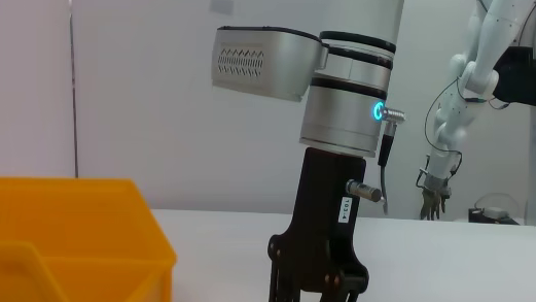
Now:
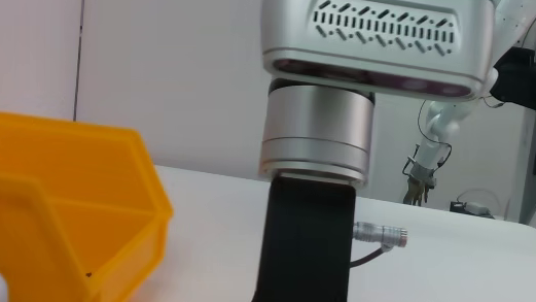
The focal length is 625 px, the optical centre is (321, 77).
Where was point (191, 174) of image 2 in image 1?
[197, 215]
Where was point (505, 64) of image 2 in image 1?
[504, 65]
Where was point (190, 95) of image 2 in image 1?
[188, 135]
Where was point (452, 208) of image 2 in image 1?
[470, 215]
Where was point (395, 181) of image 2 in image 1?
[410, 195]
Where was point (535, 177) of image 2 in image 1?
out of view
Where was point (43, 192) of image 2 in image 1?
[36, 255]
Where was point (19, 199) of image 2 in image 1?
[12, 265]
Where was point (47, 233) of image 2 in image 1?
[45, 297]
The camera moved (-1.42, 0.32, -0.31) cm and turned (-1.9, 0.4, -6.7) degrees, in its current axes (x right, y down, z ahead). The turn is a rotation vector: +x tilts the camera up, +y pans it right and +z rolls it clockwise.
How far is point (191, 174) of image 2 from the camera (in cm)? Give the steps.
In image 1: (197, 215)
Lens distortion: small
Corrected for the turn = (197, 215) rotated by (1.9, -0.4, 6.7) degrees = (179, 178)
Disparity in x = 179 - 191 = -12 px
Pixels from centre = 179 - 321 = -142 px
Depth = (focal length * move right - pixels from centre * move ahead) / disparity = (625 * (-1.42) - (-142) * (-0.31)) / (-12) = (-887.5 - 44.02) / (-12) = -931.52 / (-12) = 77.6 cm
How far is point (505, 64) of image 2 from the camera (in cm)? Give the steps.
In image 1: (504, 65)
Lens distortion: small
Corrected for the turn = (504, 65) rotated by (1.9, -0.4, 6.7) degrees = (501, 66)
Disparity in x = 501 - 505 = -4 px, too small to triangulate
Depth by eye ≈ 195.8 cm
